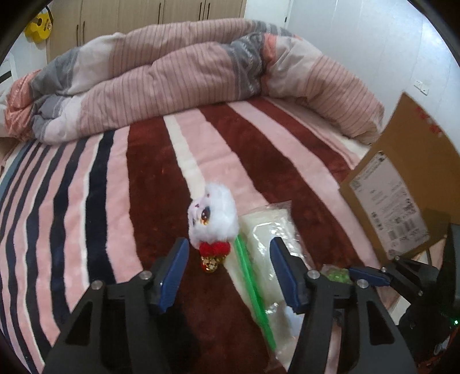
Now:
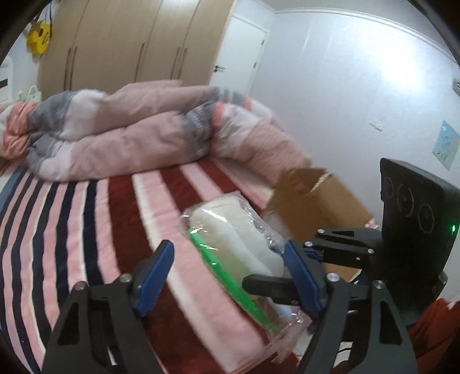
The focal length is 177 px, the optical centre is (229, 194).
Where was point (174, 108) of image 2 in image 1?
[212, 39]
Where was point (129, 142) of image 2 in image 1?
[156, 76]
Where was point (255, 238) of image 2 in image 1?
moved
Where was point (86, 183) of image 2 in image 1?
[100, 135]
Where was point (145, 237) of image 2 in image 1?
[184, 198]
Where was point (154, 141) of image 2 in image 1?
[190, 72]
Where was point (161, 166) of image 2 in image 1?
[201, 103]
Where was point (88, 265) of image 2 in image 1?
[90, 253]
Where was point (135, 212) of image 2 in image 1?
[168, 160]
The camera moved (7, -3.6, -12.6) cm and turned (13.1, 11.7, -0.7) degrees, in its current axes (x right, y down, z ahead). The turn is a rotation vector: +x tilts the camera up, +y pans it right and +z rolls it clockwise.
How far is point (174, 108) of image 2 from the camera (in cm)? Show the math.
Match in image 1: (212, 39)
Lens distortion: too large to triangulate
Depth by eye: about 51.4 cm
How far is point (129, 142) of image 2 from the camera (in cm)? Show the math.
Match in image 1: (156, 76)
Lens distortion: too large to triangulate
Depth by eye: about 42.7 cm
